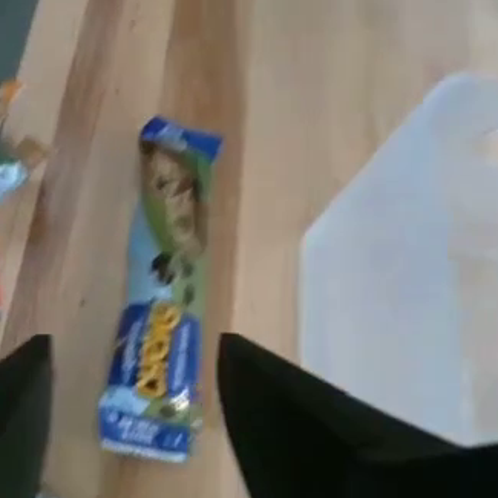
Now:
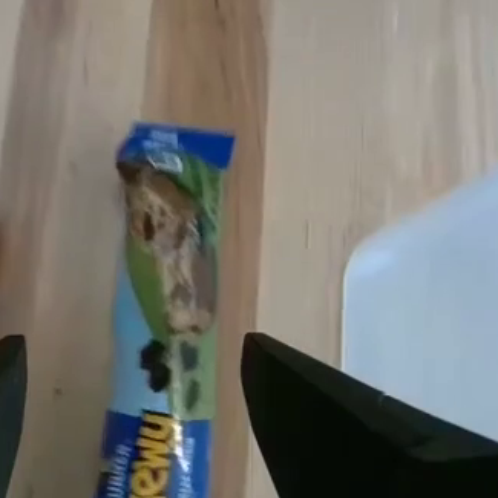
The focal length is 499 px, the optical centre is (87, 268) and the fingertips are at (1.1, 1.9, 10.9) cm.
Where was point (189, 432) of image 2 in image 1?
[186, 320]
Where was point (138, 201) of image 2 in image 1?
[153, 165]
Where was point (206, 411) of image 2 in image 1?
[198, 307]
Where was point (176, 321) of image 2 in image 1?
[178, 241]
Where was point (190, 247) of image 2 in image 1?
[190, 196]
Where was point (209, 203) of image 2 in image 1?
[202, 174]
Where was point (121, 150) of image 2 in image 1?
[143, 133]
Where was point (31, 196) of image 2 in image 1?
[71, 170]
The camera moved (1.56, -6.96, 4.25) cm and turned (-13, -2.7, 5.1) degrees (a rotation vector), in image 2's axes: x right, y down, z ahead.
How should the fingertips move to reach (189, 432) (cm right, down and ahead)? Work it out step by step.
In image 1: (186, 320)
Lens distortion: small
Corrected for the turn = (186, 320) rotated by (13, 2.7, -5.1) degrees = (210, 196)
Shift in y = 196 - 432 = -236 px
Pixels from centre = 196 - 268 = -72 px
Depth = (focal length * move down - pixels from centre * move ahead) / shift = (499 * (-6.96) - (-72) * 4.25) / (-236) = (-3473.04 - (-306)) / (-236) = -3167.04 / (-236) = 13.4 cm
Right of the camera = (x - centre x) * depth / focal length = (189 - 87) * 13.4 / 499 = 2.7 cm
Down from the camera = (y - centre y) * depth / focal length = (432 - 268) * 13.4 / 499 = 4.4 cm
From the fingertips = (right, down, depth) - fingertips = (2.7, 4.4, 13.4) - (1.1, 1.9, 10.9) = (1.6, 2.5, 2.5) cm
Between the fingers? no
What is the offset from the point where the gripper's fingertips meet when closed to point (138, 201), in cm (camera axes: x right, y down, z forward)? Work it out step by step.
In image 1: (153, 165)
Lens distortion: small
Corrected for the turn = (153, 165) rotated by (13, 2.7, -5.1) degrees = (168, 30)
Shift in y = 30 - 201 = -171 px
Pixels from centre = 30 - 268 = -238 px
Depth = (focal length * move down - pixels from centre * move ahead) / shift = (499 * (-6.96) - (-238) * 4.25) / (-171) = (-3473.04 - (-1011.5)) / (-171) = -2461.54 / (-171) = 14.4 cm
Right of the camera = (x - centre x) * depth / focal length = (138 - 87) * 14.4 / 499 = 1.5 cm
Down from the camera = (y - centre y) * depth / focal length = (201 - 268) * 14.4 / 499 = -1.9 cm
From the fingertips = (right, down, depth) - fingertips = (1.5, -1.9, 14.4) - (1.1, 1.9, 10.9) = (0.4, -3.8, 3.5) cm
Between the fingers? no
